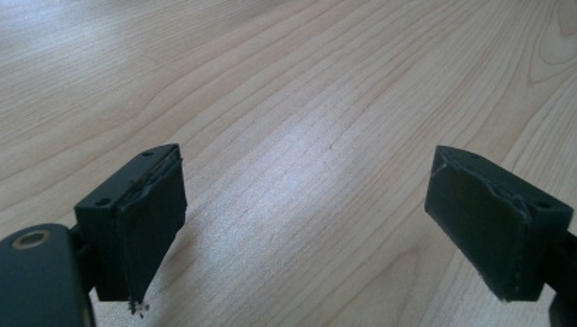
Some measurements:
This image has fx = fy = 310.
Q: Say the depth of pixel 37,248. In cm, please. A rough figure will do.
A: 6cm
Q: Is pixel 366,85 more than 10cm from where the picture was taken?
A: yes
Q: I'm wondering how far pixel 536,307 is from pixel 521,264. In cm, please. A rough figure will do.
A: 7cm
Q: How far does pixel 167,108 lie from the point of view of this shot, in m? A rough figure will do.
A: 0.14m
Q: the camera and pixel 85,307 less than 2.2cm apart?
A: no
